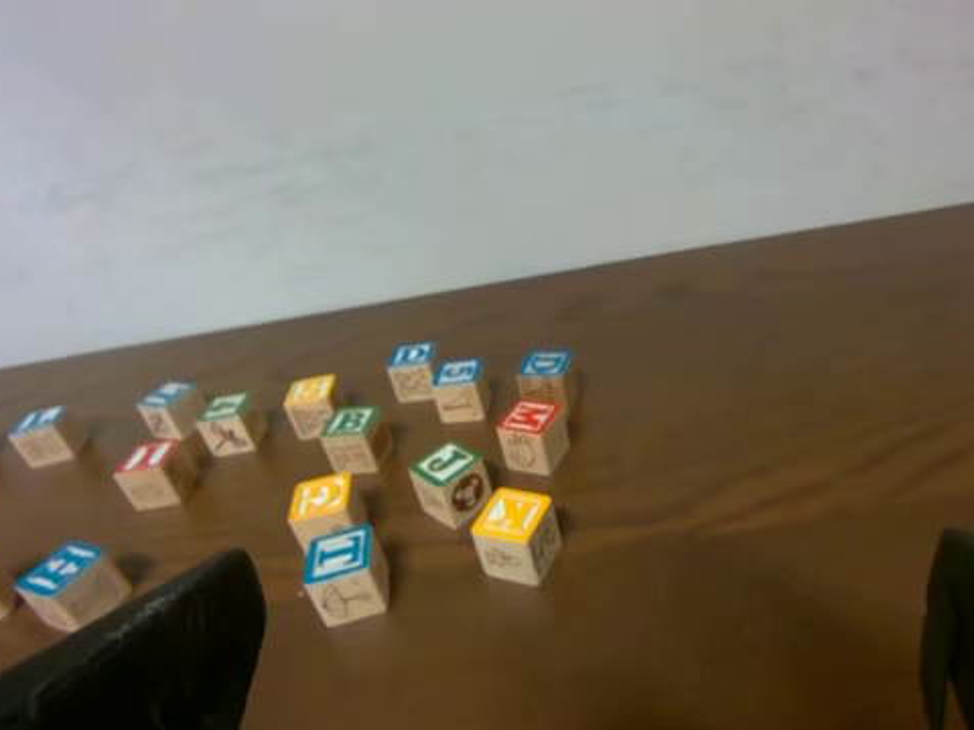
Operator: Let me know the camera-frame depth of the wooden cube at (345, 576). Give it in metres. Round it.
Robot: 0.29 metres
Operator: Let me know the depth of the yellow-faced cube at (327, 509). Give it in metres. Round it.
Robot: 0.33 metres
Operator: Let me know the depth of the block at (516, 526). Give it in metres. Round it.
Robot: 0.30 metres
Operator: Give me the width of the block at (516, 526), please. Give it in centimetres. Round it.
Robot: 4 centimetres
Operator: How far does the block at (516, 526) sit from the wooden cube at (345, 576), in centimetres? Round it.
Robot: 8 centimetres
